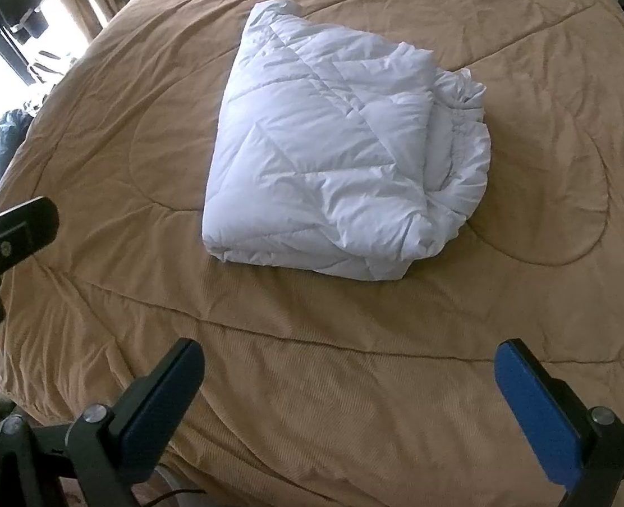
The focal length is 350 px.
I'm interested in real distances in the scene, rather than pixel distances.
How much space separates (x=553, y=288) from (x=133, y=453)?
41.9 cm

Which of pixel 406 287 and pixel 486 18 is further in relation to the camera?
pixel 486 18

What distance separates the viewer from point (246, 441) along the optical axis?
12.01 inches

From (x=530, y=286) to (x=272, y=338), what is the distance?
28.9 centimetres

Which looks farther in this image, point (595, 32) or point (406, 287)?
point (595, 32)

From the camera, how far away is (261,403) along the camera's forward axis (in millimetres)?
320

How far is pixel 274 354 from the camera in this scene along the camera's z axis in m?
0.339

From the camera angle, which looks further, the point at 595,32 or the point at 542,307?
the point at 595,32

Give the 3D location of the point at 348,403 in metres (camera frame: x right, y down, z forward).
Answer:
(0.033, 0.146, 0.312)

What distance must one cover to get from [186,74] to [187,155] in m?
0.193

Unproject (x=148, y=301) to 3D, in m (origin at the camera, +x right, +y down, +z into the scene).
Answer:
(-0.200, 0.059, 0.385)

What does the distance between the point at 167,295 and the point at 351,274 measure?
0.712 feet

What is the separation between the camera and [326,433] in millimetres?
303

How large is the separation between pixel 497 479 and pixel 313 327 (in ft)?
0.865

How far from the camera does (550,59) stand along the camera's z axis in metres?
0.448

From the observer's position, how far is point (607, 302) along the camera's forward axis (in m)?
0.321

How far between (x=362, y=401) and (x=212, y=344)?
166 mm

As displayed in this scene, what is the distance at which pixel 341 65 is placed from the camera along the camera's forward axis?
0.369 meters

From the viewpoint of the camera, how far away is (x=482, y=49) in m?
0.465

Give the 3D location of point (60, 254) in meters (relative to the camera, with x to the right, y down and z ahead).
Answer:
(-0.388, 0.004, 0.428)

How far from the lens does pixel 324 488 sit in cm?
28.5
